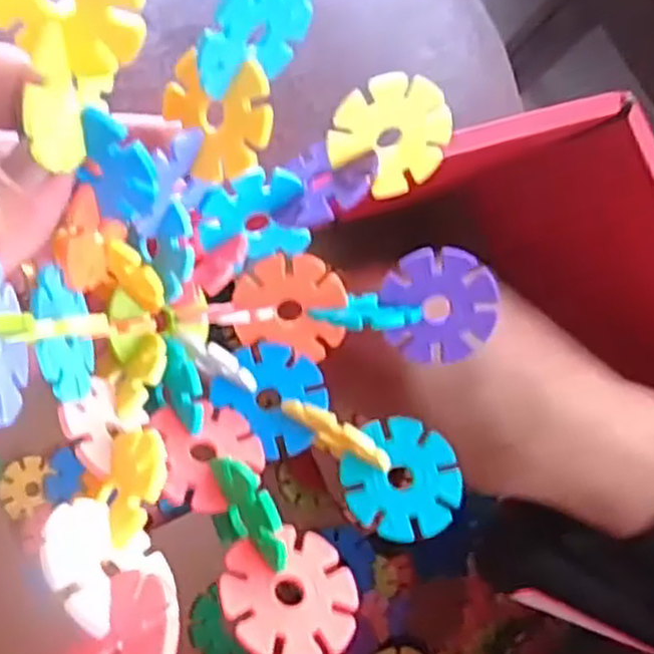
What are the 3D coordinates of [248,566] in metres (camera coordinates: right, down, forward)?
(-0.020, 0.057, 0.180)

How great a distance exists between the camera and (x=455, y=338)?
0.22 m

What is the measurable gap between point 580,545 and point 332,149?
0.17m

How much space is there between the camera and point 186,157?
0.18m

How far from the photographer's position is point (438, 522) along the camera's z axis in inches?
8.17

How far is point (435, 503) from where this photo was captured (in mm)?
209

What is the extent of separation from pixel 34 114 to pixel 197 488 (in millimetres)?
101

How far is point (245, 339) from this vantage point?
220 mm

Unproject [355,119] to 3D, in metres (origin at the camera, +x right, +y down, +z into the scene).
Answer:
(0.005, -0.053, 0.200)

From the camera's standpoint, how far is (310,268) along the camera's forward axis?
0.22 meters

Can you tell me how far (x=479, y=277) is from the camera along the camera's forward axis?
0.22 m

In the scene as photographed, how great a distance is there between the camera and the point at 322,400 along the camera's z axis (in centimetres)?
21.3

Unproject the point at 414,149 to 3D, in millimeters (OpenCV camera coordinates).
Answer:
(21, -47, 209)

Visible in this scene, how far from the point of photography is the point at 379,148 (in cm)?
20.6
